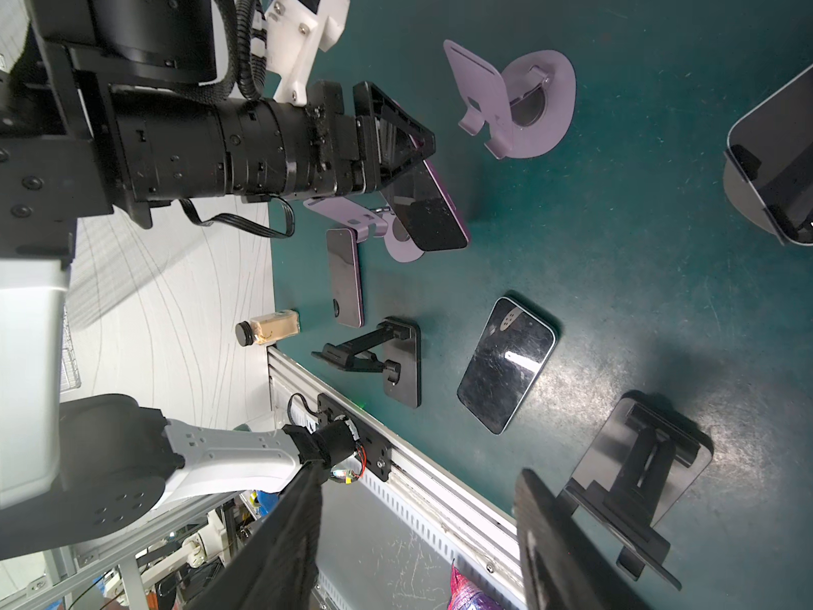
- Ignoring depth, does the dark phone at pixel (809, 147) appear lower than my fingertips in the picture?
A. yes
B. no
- B
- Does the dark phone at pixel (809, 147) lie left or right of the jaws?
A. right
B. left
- A
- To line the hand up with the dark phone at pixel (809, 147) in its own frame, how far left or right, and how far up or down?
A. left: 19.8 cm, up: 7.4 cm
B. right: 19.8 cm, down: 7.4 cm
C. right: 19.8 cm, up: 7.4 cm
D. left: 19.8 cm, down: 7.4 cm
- C
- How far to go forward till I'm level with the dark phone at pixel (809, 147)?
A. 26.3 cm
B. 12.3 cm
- B
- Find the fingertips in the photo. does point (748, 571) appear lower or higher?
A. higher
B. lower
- B
